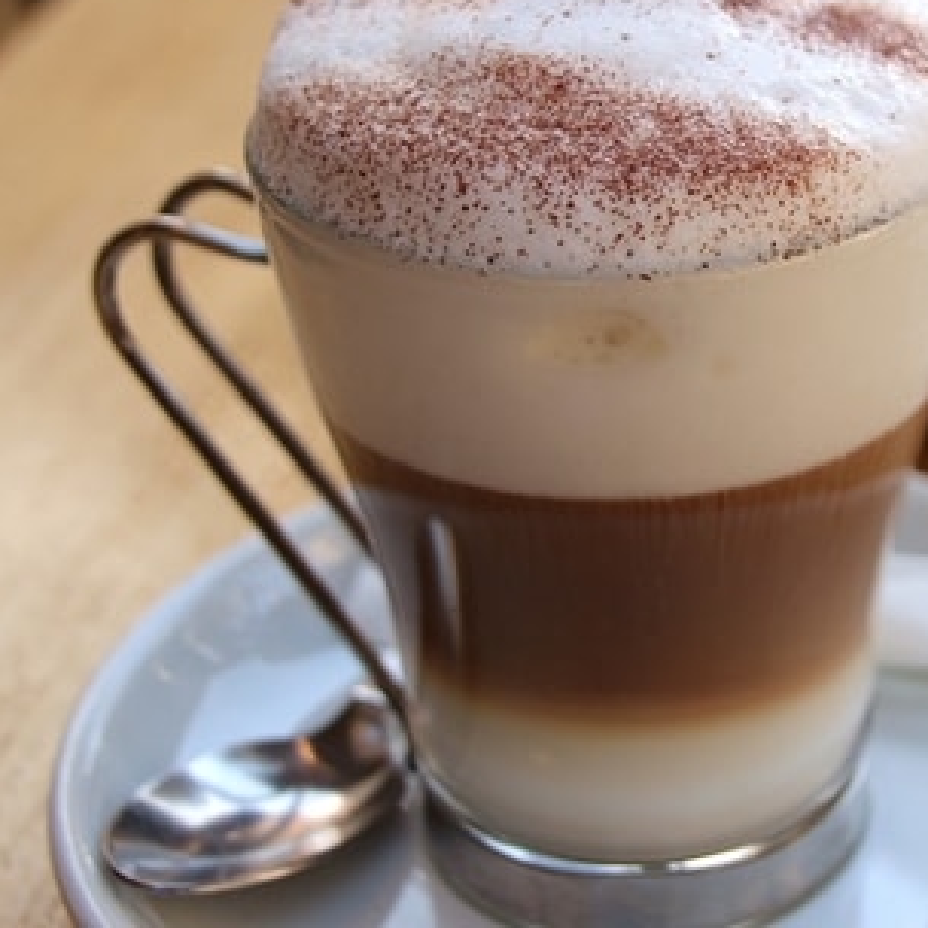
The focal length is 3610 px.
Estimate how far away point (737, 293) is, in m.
0.384
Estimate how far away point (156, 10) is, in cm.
71.5
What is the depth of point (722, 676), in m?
0.422
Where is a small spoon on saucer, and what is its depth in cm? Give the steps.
Position in the image: (263, 804)
Edge pixels: (111, 865), (406, 746)
Size in pixels = √((406 − 111)² + (865 − 746)²) = 318 px
True size ≈ 3.9 cm
Depth = focal length × true size ÷ size in pixels = 3610 × 3.9 ÷ 318 = 44.3 cm
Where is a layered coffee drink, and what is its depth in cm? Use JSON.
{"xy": [622, 336], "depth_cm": 38.5}
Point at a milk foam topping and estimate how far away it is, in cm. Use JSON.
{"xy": [613, 89], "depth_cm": 38.9}
